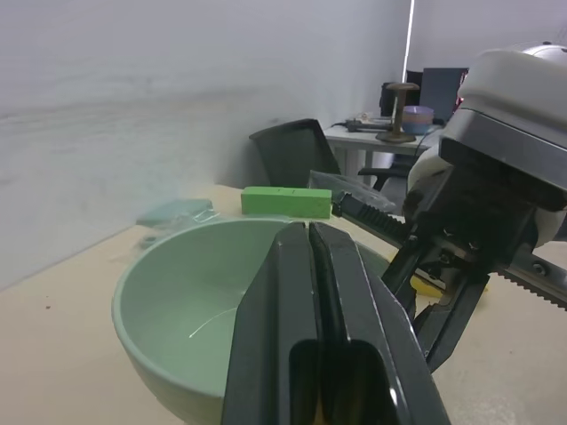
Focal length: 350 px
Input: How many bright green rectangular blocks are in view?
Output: One
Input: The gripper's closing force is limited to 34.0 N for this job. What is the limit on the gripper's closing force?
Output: 34.0 N
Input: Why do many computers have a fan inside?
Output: A fan moves air through the computer to keep its parts from overheating.
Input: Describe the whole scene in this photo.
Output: Dark gripper fingers reach toward a large pale green bowl on a light tabletop, with another robot arm and gripper at the right. A bright green block sits behind the bowl, near a pale wall. A dark chair and a cluttered desk are in the background.
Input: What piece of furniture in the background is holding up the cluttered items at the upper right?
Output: A desk
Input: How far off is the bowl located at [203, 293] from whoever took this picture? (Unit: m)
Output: Close to 0.203 m.
